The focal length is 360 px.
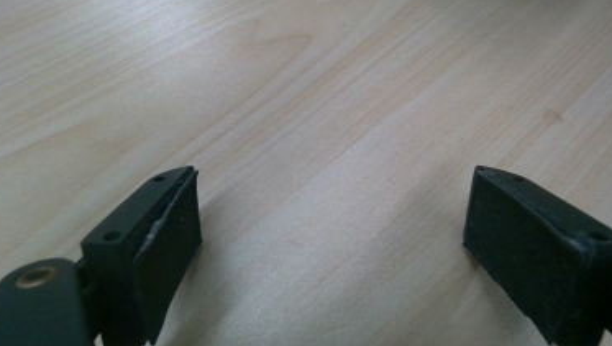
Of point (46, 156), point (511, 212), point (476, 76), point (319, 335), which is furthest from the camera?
point (476, 76)

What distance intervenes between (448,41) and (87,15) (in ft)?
0.504

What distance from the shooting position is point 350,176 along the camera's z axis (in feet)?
0.382

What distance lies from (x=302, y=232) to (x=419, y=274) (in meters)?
0.035

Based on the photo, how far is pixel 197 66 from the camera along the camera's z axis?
0.136 m

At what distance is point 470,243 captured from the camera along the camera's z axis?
10.4cm

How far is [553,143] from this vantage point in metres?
0.124

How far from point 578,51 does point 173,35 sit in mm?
165

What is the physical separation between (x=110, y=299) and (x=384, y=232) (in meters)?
0.075

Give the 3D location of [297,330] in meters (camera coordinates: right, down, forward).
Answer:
(-0.002, 0.042, 0.095)

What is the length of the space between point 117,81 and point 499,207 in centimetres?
13.3

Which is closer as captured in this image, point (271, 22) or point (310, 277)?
point (310, 277)

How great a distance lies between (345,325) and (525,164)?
0.080m

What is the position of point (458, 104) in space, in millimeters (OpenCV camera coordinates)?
(56, -25, 131)

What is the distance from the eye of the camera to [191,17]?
5.86 inches

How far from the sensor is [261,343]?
0.093 meters

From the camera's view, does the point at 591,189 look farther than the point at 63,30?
No

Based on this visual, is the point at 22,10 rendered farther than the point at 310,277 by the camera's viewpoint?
Yes

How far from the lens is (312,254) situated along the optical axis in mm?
104

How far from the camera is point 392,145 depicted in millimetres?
122

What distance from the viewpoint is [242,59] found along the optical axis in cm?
13.8

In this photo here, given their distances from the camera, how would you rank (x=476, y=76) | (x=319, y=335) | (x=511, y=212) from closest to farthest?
(x=511, y=212)
(x=319, y=335)
(x=476, y=76)

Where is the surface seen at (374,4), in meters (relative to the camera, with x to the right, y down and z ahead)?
(0.030, -0.075, 0.155)
